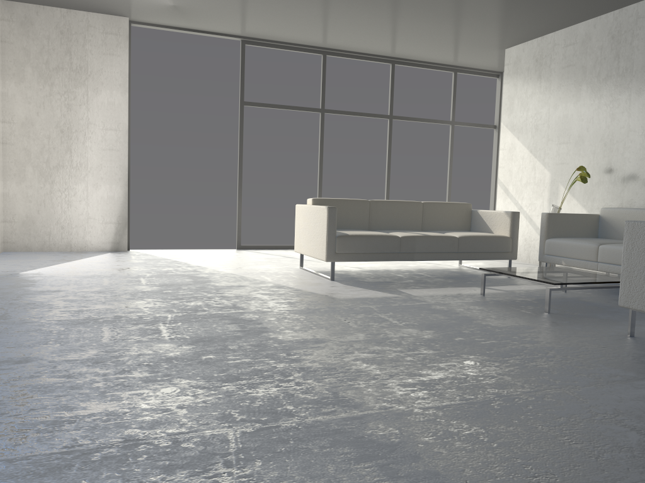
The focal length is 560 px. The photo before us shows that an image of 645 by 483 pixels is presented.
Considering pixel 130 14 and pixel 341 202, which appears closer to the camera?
pixel 341 202

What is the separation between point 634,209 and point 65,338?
4.50 meters

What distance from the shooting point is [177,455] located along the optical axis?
140cm

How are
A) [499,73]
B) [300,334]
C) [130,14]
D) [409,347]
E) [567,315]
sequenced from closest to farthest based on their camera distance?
[409,347] → [300,334] → [567,315] → [130,14] → [499,73]

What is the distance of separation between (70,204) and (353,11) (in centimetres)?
352

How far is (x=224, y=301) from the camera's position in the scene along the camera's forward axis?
11.3 ft

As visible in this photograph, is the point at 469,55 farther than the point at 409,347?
Yes

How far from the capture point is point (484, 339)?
270 cm

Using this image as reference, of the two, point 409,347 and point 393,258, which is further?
point 393,258

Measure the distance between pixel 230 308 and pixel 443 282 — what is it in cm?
204

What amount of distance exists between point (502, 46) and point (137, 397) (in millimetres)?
6135

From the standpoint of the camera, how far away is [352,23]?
19.3ft

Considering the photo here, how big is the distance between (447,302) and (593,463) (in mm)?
2250

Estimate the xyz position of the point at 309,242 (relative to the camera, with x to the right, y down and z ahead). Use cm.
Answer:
(-11, 1, 476)

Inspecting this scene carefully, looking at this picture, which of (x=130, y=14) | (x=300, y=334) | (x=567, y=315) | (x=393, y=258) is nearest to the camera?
(x=300, y=334)

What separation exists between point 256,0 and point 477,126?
3.83 m

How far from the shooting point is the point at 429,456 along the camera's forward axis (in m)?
1.44

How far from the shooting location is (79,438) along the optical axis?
1475 mm

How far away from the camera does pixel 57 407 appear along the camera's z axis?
5.52 ft

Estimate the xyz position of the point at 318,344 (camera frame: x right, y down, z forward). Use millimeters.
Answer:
(-18, 462, 2507)

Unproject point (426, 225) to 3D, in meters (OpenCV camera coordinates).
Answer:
(1.01, -0.16, 5.40)

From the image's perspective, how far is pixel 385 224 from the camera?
5235 millimetres

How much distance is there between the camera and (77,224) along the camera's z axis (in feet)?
19.4
